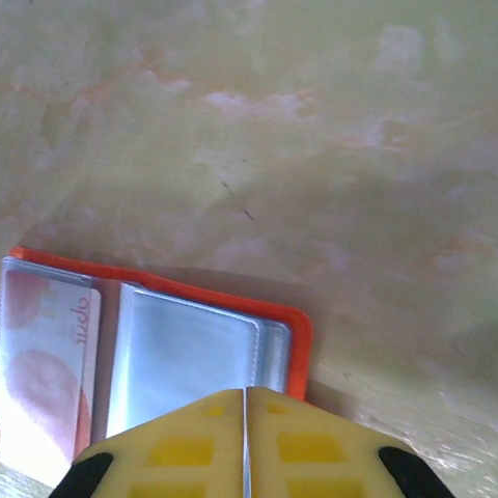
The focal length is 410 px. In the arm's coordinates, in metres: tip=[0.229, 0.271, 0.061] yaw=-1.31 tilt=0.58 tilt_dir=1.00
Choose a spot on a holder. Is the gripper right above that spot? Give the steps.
Holder: pixel (183, 363)
Going straight down, the gripper lands at: (302, 353)
Offset right in the image ≈ -0.043 m
Offset up in the image ≈ -0.005 m
Image right, in the arm's axes = (cos(yaw), sin(yaw)) = (cos(-1.31), sin(-1.31)) = (0.258, -0.966)
Image up, in the arm's axes = (-sin(yaw), cos(yaw)) = (0.966, 0.258)
Move = offset right × image right + offset up × image up = -0.043 × (0.258, -0.966) + (-0.005) × (0.966, 0.258) = (-0.016, 0.040) m
New position = tip + move = (0.229, 0.271) + (-0.016, 0.040) = (0.213, 0.311) m
Distance to move = √((-0.016)² + 0.040²) = 0.043 m
Lined up (within 0.02 m)? 0.043 ≥ 0.02, so no
